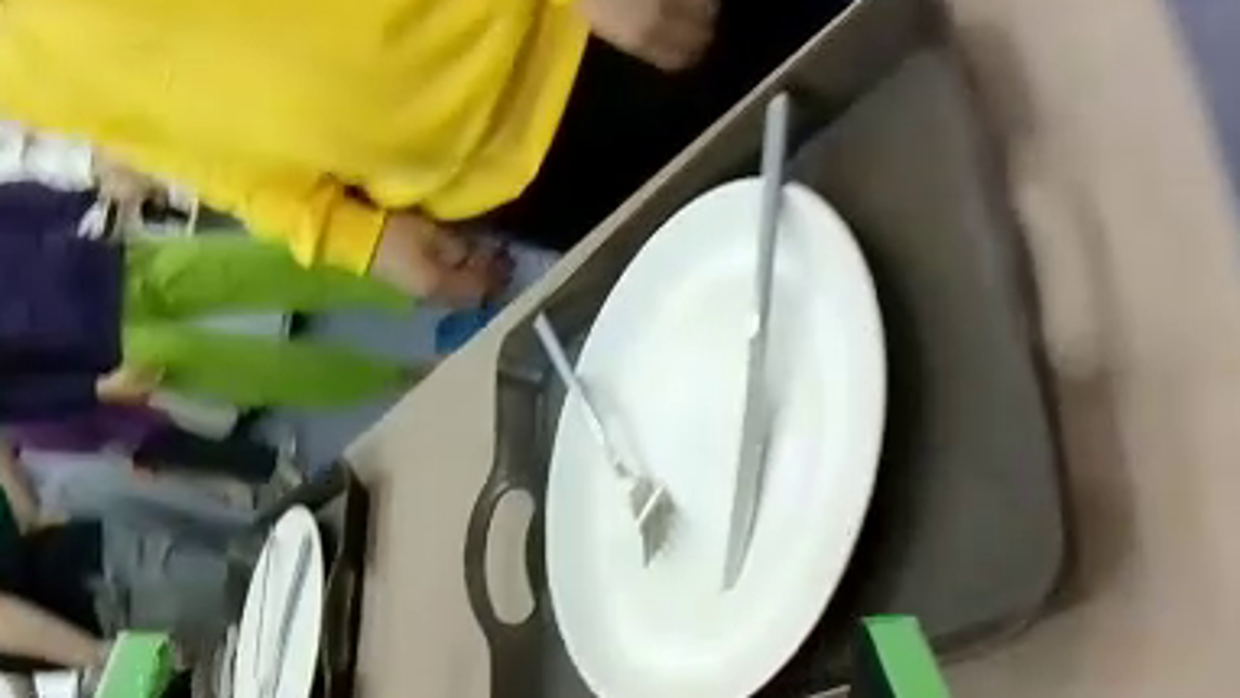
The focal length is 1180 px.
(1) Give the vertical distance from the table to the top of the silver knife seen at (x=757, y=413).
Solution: 0.028 metres
